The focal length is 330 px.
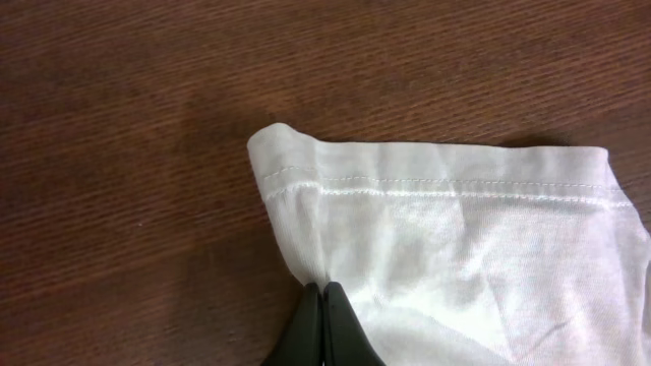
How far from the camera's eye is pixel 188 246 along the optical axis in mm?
132

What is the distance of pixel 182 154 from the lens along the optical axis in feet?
0.432

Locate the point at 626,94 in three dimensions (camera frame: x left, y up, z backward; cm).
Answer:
(-13.4, 3.9, -14.4)

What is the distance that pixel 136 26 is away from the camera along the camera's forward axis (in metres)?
0.130

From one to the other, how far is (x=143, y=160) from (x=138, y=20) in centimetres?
5.6

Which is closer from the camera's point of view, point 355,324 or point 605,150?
point 355,324

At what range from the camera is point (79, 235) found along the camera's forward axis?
12.9cm

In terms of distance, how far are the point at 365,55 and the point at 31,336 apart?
0.572 ft

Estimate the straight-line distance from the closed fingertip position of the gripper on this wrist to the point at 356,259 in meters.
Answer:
0.037

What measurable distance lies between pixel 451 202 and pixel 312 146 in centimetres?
6.1

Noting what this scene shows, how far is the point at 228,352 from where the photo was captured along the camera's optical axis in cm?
13.4

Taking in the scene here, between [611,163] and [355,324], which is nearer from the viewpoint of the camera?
[355,324]

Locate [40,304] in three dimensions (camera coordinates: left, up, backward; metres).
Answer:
(0.112, -0.048, -0.129)

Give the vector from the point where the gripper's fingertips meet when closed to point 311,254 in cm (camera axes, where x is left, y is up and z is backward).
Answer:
(0.3, 0.7, -2.6)

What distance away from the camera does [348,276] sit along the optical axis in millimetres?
128

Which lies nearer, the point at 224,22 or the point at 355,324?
the point at 355,324

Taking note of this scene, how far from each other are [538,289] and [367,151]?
0.300 ft

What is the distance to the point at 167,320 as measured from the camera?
132 mm

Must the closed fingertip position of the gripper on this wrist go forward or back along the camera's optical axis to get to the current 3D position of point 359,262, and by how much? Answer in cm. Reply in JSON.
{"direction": "forward", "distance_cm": 3.4}

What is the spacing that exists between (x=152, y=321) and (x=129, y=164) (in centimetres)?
6.4

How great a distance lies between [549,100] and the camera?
5.59 inches

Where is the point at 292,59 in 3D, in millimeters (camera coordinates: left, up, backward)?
(13, 50, -134)

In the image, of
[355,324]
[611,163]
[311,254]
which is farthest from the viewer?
[611,163]

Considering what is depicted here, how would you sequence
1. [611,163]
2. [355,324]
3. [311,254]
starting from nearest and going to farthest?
[355,324] → [311,254] → [611,163]

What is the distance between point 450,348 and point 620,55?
0.483ft

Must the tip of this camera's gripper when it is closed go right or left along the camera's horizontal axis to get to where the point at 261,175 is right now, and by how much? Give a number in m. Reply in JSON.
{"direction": "left", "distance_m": 0.023}

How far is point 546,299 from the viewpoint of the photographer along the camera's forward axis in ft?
0.446
